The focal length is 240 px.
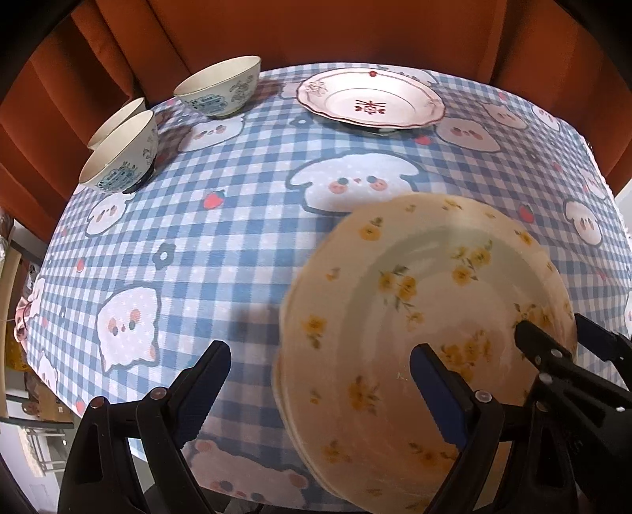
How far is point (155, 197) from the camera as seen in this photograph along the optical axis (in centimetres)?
22.4

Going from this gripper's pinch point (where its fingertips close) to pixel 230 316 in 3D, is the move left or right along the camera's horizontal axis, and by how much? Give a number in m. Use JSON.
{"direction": "left", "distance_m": 0.063}

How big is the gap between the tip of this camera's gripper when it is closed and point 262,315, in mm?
52

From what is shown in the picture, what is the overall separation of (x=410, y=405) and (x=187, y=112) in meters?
0.491

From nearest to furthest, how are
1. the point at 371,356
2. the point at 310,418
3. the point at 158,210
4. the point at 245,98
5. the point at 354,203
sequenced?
the point at 310,418 < the point at 371,356 < the point at 354,203 < the point at 158,210 < the point at 245,98

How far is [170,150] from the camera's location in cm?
25.9

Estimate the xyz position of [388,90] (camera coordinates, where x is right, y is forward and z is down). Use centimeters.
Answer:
(9.7, 25.3, -25.5)

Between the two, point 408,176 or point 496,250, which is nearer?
point 496,250

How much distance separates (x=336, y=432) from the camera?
0.327 ft

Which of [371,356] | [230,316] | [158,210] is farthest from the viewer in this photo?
[158,210]

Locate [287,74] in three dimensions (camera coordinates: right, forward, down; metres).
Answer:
(-0.054, 0.317, -0.355)

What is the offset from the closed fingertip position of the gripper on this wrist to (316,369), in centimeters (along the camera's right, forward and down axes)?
(0.0, -2.0, 0.9)

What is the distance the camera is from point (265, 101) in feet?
0.917

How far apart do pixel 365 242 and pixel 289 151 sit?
0.505ft

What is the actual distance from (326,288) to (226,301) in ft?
0.283

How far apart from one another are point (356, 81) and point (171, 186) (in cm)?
27.8

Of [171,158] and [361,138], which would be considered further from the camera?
[171,158]

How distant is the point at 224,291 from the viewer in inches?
6.86

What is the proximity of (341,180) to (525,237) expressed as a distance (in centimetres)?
16.0

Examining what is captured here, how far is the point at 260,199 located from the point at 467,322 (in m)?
0.191

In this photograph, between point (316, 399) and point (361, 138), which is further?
point (361, 138)

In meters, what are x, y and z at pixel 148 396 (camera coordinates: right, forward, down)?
(-0.060, 0.063, 0.042)

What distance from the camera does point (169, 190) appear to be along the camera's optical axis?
226mm

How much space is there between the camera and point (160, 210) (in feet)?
0.706

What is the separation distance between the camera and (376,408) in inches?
4.61

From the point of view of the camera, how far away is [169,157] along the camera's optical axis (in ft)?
0.830

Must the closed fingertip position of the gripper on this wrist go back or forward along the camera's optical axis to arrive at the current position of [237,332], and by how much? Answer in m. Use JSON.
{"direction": "forward", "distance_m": 0.031}
